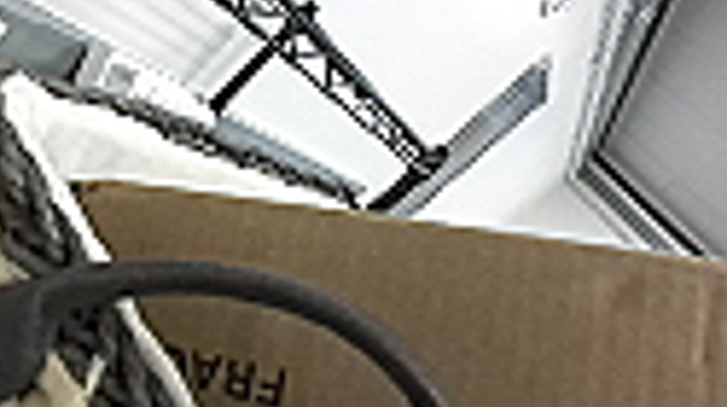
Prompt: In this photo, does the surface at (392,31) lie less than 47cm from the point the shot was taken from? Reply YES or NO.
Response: NO

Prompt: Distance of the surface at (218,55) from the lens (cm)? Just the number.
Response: 83.6

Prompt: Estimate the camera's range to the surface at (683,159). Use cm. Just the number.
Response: 322.2

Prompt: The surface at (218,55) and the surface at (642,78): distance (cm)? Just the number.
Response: 275.4

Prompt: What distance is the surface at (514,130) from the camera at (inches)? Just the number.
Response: 90.0

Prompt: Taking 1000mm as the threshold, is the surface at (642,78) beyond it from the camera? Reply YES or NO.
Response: YES

